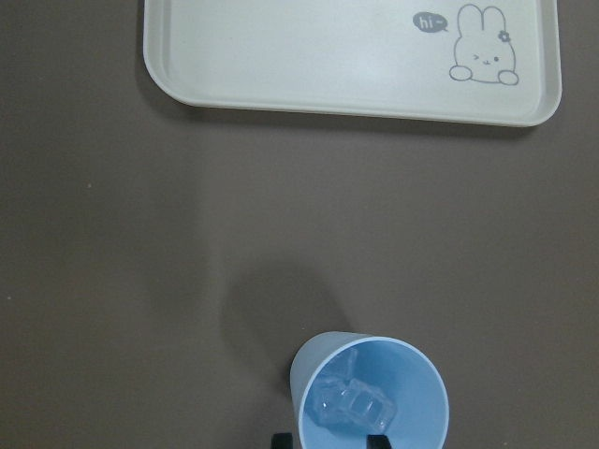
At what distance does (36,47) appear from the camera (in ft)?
0.89

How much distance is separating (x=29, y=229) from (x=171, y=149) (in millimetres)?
97

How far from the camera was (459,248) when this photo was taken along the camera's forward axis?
31.8cm

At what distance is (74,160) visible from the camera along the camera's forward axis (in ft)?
0.88

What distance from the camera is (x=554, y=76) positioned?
1.112 feet

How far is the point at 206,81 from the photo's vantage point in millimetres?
289

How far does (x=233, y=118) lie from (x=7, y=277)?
168 mm

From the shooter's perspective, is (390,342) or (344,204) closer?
(390,342)

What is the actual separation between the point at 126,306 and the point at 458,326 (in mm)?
226

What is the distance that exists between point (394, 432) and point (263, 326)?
0.10 m

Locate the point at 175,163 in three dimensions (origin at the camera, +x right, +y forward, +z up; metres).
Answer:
(-0.081, 0.282, 0.041)

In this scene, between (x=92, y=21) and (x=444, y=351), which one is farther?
(x=444, y=351)

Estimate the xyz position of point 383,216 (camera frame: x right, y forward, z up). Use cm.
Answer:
(5.9, 30.8, 0.7)

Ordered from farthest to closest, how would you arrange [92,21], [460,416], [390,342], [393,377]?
[460,416], [92,21], [393,377], [390,342]

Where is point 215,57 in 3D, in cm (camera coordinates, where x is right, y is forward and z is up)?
(-5.7, 29.2, 11.4)

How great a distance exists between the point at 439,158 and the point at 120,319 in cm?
24.4

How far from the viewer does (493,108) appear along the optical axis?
0.33 m

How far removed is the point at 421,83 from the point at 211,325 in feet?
0.75

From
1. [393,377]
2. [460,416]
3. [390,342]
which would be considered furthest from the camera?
[460,416]

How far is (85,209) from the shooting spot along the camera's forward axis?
268 millimetres

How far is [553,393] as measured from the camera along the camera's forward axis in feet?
1.06

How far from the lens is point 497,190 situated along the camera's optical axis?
1.077 feet

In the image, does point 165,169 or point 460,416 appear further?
point 460,416
